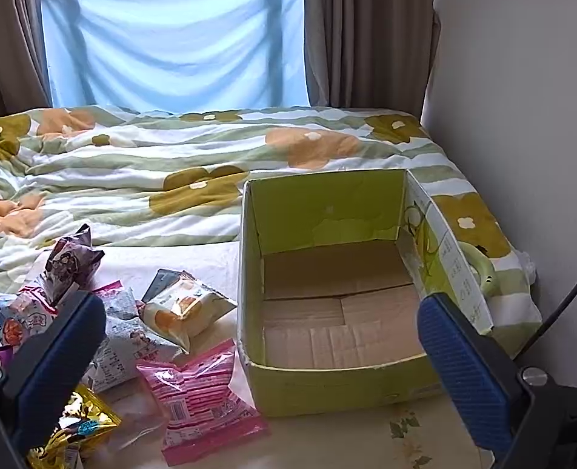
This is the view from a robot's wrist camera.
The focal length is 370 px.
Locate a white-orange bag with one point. 185,308
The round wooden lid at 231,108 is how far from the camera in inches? I can't tell, because I don't see any round wooden lid.
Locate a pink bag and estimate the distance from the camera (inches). 206,392, 13.4 inches
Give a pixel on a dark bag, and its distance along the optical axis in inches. 73,262, 17.6 inches
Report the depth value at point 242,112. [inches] about 53.9 inches
